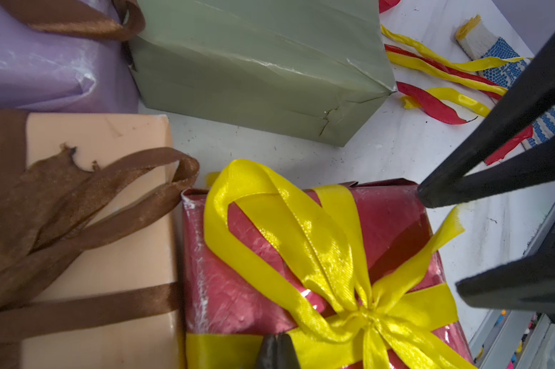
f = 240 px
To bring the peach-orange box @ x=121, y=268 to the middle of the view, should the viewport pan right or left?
Left.
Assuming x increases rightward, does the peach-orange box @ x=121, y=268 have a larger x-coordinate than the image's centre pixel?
No.
